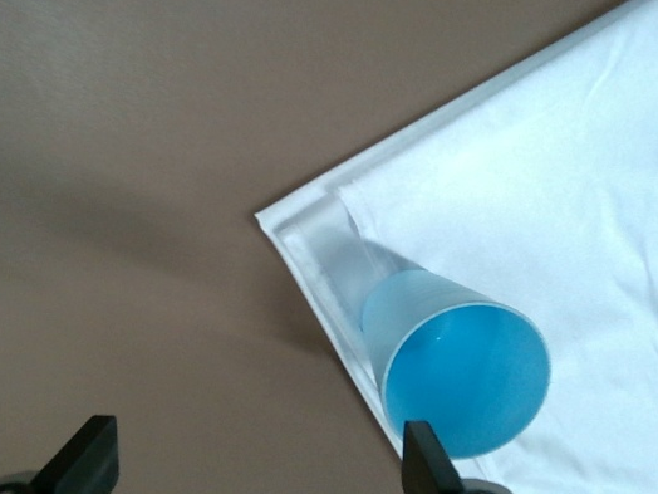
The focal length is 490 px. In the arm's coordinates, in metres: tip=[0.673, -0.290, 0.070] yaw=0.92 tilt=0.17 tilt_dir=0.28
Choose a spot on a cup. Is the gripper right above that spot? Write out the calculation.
Cup: pixel (466, 372)
Where the gripper would land: (246, 337)
Gap right in the image: about 0.108 m
Gap up in the image: about -0.012 m
Image right, in the arm's axes = (cos(yaw), sin(yaw)) = (cos(0.92), sin(0.92)) = (0.606, 0.796)
Image up, in the arm's axes = (-sin(yaw), cos(yaw)) = (-0.796, 0.606)
Move = gap right * image right + gap up * image up = 0.108 * (0.606, 0.796) + (-0.012) * (-0.796, 0.606) = (0.075, 0.079) m
New position = tip + move = (0.673, -0.290) + (0.075, 0.079) = (0.748, -0.211) m
Distance to move = sqrt(0.075^2 + 0.079^2) = 0.109 m
Lined up (within 0.02 m)? 0.109 >= 0.02, so no
